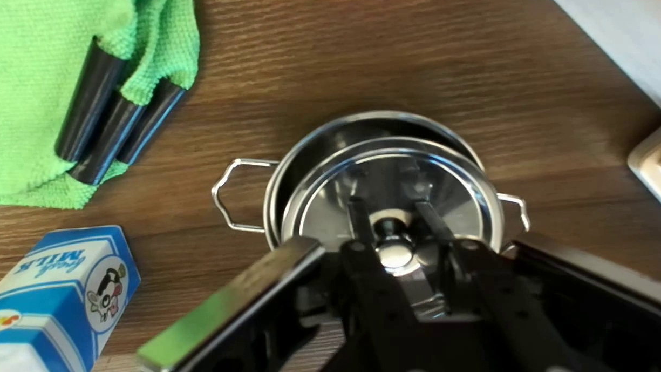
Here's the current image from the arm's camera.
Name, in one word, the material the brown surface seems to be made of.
Wood
Camera distance of the pot at x=361, y=127 (inches)? Digits only.
6
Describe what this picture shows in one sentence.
A black gripper is at the knob of a shiny metal lid over a two-handled metal pot on a brown wood-grain surface, with a green cloth, some black-handled items and a blue and white milk carton to the left.
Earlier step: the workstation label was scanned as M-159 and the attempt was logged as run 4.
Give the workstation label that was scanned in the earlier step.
M-159
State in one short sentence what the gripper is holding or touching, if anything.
The gripper appears to be holding the knob of the metal lid.
Please report the distance between the lens and the spot at x=173, y=27. Give it in inches. Digits only.
6
